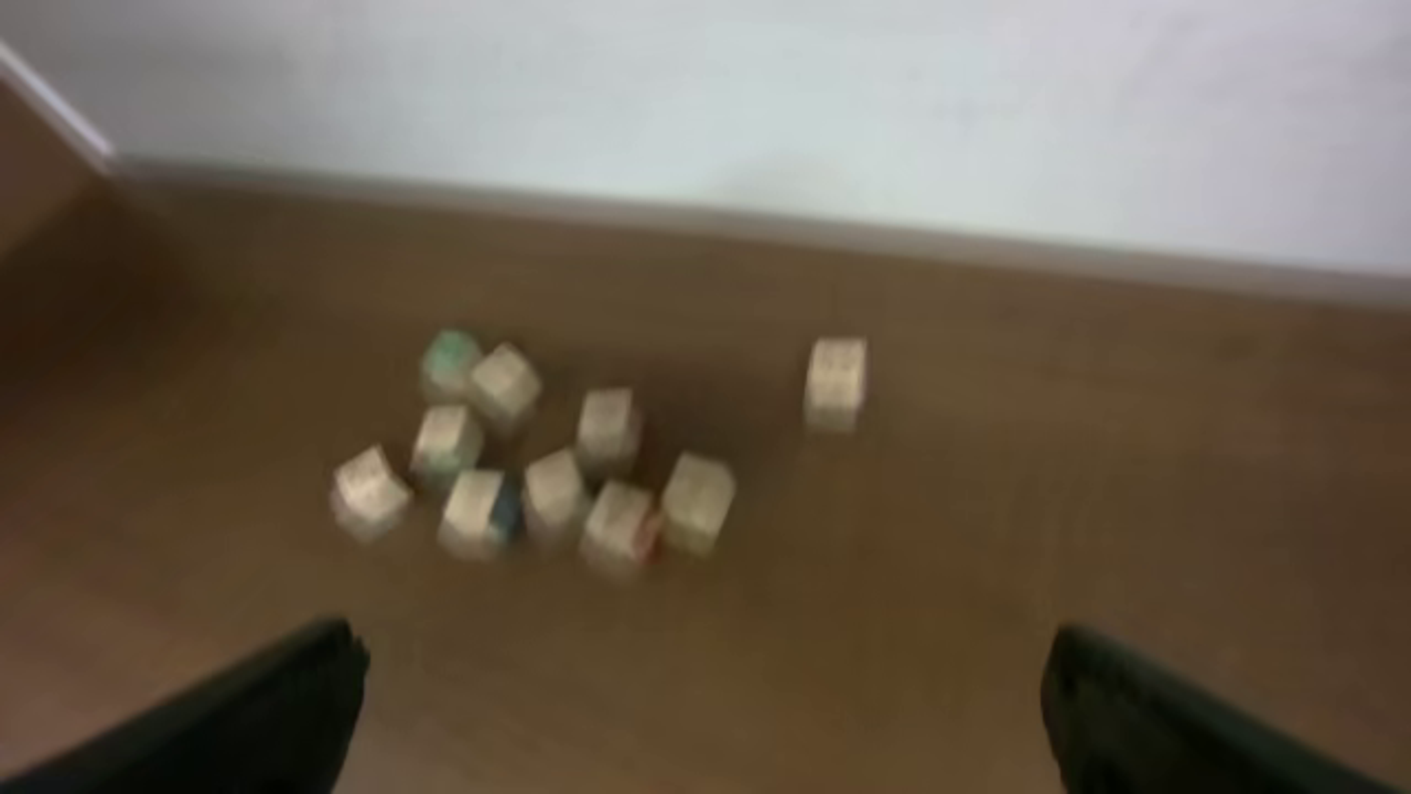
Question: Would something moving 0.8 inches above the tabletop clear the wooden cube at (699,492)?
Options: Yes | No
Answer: No

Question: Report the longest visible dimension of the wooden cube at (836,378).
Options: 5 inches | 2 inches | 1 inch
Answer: 2 inches

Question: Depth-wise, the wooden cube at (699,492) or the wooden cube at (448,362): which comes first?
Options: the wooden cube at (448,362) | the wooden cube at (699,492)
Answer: the wooden cube at (699,492)

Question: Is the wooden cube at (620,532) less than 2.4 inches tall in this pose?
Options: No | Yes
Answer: Yes

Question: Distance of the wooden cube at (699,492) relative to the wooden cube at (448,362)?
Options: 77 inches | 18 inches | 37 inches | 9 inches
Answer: 9 inches

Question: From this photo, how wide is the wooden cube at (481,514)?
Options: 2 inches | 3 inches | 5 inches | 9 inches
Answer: 2 inches

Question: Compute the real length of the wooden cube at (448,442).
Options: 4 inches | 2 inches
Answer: 2 inches

